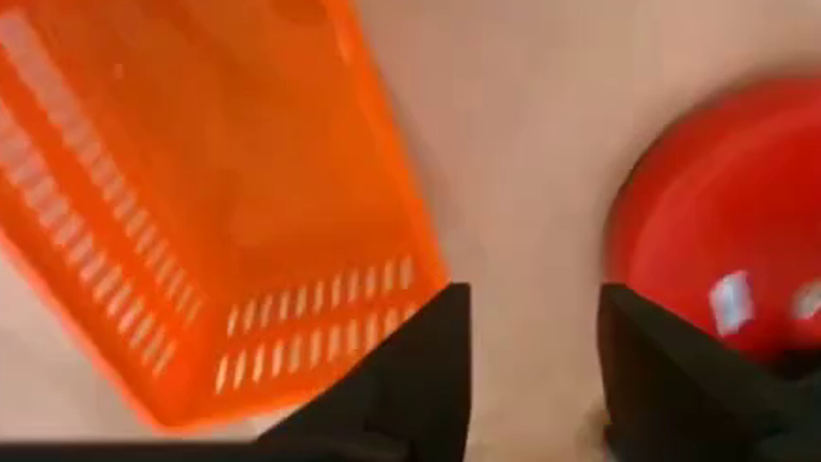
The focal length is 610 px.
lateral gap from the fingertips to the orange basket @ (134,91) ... 126 mm left
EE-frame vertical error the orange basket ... 22 mm up
